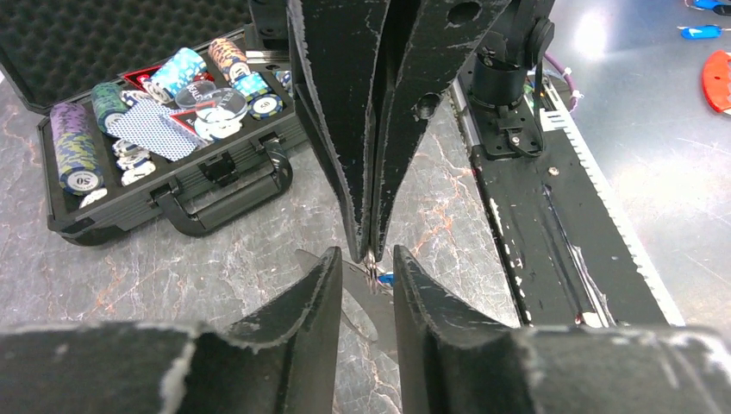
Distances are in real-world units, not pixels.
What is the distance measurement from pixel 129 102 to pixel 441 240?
396 mm

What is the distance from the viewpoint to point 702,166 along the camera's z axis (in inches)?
15.69

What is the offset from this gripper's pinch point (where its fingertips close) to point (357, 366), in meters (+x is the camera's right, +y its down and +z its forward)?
(-0.010, 0.117, 0.169)

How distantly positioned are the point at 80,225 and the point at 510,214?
43.1 centimetres

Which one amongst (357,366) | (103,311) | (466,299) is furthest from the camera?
(103,311)

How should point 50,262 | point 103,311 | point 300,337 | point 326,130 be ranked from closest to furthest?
point 300,337 → point 326,130 → point 103,311 → point 50,262

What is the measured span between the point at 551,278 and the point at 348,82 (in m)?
0.317

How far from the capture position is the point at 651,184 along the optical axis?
39.3 centimetres

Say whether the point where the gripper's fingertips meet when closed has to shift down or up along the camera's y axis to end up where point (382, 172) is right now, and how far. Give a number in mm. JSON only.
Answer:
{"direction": "up", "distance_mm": 31}

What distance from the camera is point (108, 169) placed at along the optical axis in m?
0.401

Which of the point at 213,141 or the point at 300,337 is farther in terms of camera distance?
the point at 213,141

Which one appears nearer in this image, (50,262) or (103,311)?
(103,311)

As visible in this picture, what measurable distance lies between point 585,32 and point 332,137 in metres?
0.588

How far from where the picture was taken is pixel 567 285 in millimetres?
341

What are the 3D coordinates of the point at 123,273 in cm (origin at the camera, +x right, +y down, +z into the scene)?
(-25.9, 6.9, 38.7)

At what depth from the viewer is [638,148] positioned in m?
0.419

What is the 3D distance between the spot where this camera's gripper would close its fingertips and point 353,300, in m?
0.214

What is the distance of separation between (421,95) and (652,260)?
0.353m

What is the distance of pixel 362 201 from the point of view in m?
0.138

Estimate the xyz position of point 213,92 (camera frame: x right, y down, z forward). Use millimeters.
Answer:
(-186, -136, 438)

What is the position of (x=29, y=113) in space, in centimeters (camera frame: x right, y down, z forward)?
(-51.0, -14.1, 55.2)

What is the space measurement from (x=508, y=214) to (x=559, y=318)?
0.112m

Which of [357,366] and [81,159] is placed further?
[81,159]

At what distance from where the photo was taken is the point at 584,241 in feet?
1.186

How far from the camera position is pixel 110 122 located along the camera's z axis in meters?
0.430

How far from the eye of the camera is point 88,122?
446mm

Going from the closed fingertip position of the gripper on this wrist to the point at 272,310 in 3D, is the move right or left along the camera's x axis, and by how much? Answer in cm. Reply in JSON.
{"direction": "left", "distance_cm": 2.1}
